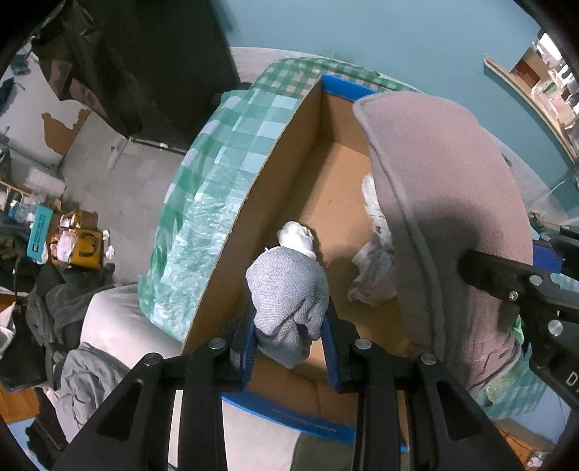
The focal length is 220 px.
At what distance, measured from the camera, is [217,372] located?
0.067 m

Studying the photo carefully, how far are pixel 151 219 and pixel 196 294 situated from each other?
1027 mm

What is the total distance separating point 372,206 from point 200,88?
93.2 centimetres

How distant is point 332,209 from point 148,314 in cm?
28.8

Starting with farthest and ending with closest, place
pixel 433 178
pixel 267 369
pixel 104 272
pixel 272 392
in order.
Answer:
1. pixel 104 272
2. pixel 267 369
3. pixel 272 392
4. pixel 433 178

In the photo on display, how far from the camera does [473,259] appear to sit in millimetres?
82

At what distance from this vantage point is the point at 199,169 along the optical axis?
28.0cm

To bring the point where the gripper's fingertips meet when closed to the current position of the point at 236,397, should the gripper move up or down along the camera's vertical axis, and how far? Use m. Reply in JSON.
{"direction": "down", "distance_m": 0.084}

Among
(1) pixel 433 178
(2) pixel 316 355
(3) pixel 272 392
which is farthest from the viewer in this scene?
(2) pixel 316 355

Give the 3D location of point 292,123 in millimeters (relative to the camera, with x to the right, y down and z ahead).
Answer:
(4, -105, 174)

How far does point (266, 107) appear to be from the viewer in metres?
0.295

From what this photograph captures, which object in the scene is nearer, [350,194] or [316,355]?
[316,355]

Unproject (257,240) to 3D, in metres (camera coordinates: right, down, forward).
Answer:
(-0.031, -0.004, 0.224)

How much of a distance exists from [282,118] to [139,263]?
1113 millimetres

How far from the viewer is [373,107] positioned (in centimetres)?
11.8

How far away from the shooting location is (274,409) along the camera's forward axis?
142mm

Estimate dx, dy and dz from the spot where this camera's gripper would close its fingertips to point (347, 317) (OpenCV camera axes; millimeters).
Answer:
(69, 51, 112)

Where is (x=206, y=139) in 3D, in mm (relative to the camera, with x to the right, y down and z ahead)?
(-120, -153, 284)

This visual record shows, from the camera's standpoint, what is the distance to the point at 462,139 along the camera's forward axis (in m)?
0.100

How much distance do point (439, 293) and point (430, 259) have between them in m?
0.019

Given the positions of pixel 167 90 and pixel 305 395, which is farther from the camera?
pixel 167 90

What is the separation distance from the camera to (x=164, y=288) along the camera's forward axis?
9.88 inches

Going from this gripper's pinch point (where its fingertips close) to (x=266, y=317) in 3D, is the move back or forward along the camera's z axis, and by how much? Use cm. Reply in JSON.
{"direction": "back", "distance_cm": 4.1}

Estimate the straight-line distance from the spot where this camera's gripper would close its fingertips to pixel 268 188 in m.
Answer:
0.105

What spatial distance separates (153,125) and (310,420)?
106.4 cm

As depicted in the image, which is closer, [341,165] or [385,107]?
[385,107]

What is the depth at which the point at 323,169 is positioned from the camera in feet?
0.893
